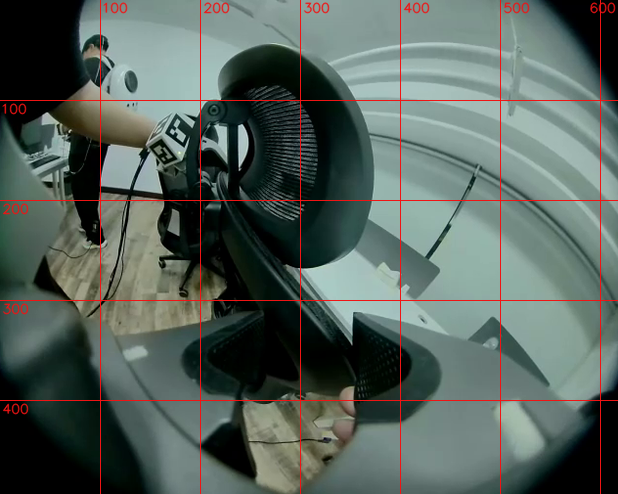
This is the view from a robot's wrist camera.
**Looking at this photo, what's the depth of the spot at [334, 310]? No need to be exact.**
0.47 m.

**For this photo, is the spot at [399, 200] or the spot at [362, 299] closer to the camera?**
The spot at [362, 299].

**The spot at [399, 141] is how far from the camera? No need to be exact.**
1.02 m.

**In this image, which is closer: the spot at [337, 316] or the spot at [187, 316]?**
The spot at [337, 316].

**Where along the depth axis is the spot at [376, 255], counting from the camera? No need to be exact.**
0.91 m.

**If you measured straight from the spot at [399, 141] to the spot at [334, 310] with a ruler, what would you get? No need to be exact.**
1.48 m.

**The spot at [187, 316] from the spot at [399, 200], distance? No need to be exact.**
1.83 m.

